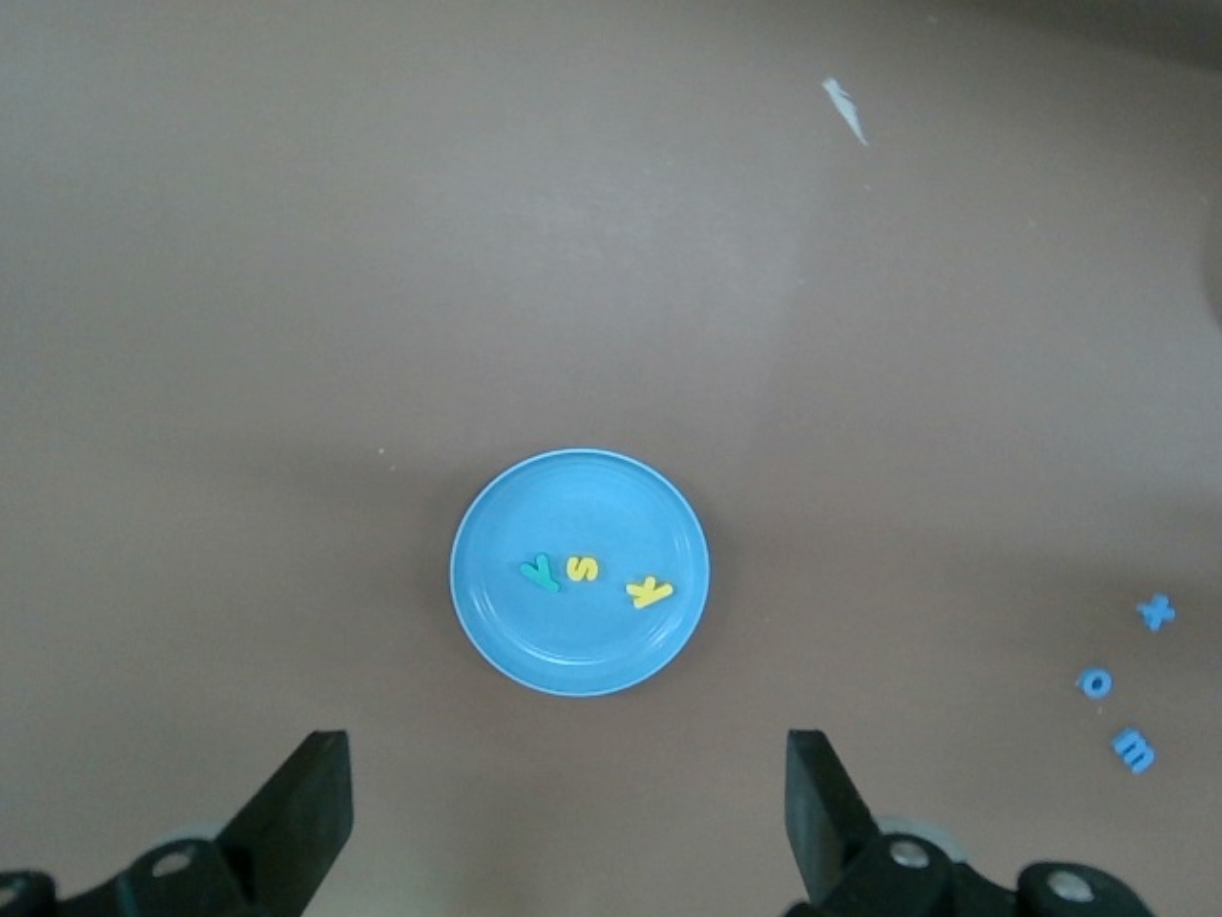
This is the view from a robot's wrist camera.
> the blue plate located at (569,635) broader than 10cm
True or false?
true
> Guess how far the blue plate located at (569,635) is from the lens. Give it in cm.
59.4
